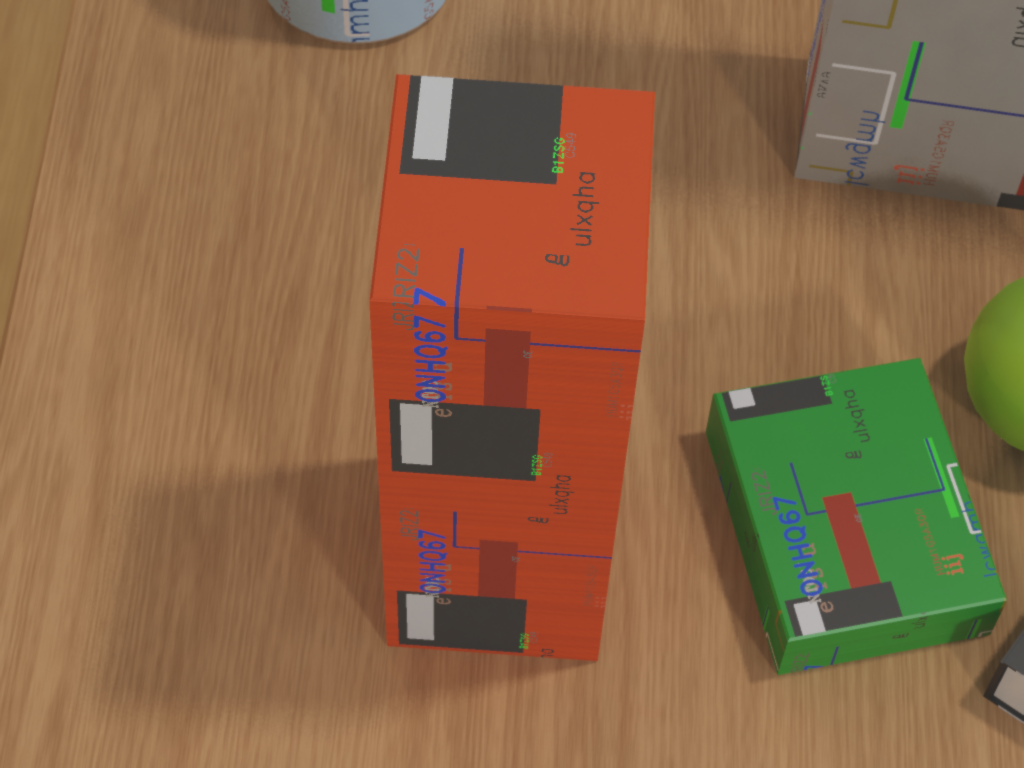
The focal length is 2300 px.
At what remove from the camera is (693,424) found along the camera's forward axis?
76.3 centimetres

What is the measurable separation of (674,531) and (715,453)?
0.098ft

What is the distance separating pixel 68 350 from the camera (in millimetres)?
772

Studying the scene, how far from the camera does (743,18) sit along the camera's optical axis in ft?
2.799

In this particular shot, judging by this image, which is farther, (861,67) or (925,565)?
(861,67)

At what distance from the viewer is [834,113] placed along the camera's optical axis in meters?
0.781

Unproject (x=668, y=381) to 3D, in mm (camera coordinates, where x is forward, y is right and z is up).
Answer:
(771, 53, 1)

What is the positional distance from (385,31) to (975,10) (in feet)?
0.724

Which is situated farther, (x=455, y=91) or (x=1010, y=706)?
(x=1010, y=706)

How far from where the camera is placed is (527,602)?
68.4 centimetres

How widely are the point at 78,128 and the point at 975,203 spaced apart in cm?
32.0

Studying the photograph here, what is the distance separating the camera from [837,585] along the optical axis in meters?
0.704

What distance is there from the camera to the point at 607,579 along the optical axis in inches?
26.28

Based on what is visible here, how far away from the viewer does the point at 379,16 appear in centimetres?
82.6

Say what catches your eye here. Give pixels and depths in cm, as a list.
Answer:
- box [506, 357]: 56.6 cm

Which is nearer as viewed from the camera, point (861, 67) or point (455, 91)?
point (455, 91)

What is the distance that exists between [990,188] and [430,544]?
10.48 inches

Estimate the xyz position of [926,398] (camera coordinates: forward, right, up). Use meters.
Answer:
(0.739, 0.133, -0.005)
